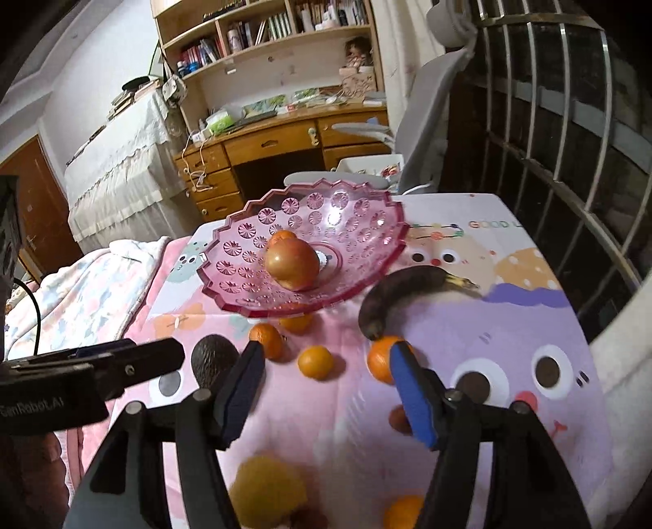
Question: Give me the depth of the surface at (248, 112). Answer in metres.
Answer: I'd say 1.371 m.

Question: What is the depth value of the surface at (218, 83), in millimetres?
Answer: I'd say 1190 mm.

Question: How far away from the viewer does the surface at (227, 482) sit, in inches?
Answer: Looks like 6.9 in.

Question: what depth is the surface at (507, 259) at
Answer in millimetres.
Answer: 299 mm.

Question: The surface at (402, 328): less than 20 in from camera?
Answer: Yes.

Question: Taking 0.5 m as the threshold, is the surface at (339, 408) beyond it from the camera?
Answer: No.

